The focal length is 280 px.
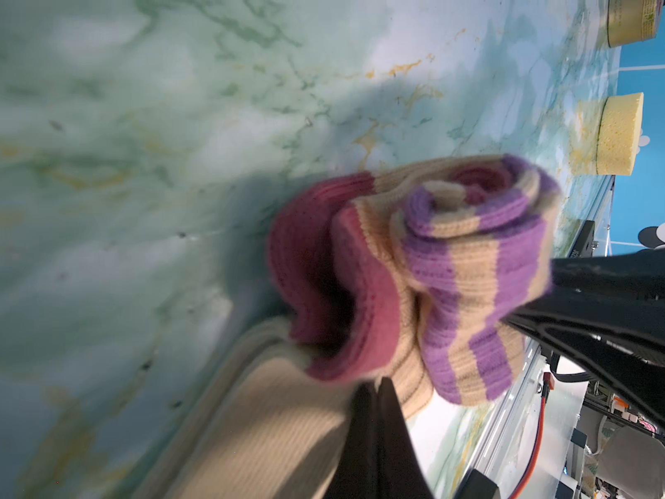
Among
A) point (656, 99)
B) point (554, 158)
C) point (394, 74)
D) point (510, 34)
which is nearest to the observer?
point (394, 74)

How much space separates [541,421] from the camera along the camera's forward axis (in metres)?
0.256

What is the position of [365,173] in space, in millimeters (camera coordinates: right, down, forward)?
(11, -23, 86)

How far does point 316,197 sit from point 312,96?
0.083 ft

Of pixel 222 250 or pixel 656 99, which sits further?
pixel 656 99

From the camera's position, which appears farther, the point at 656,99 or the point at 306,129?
the point at 656,99

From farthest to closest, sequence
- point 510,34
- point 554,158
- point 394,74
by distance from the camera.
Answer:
point 554,158
point 510,34
point 394,74

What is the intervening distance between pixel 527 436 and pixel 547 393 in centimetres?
4.6

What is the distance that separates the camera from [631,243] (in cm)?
48.3

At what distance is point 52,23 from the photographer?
0.047 meters

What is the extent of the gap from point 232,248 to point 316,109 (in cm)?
4.0

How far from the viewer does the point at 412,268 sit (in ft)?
0.205

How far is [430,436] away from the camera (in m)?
0.149

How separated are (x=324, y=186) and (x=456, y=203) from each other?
1.39 inches

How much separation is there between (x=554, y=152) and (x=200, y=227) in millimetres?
268

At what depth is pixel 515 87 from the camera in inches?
5.64

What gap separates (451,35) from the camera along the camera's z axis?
0.332 ft

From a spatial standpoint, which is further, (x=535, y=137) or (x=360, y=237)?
(x=535, y=137)

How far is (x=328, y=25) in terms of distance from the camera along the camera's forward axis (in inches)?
2.82

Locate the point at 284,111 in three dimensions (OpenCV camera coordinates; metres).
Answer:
(-0.011, -0.032, 0.070)

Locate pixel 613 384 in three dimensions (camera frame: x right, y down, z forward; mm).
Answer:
(96, 44, 85)

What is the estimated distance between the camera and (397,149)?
9.5cm

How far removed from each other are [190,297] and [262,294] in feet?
0.053
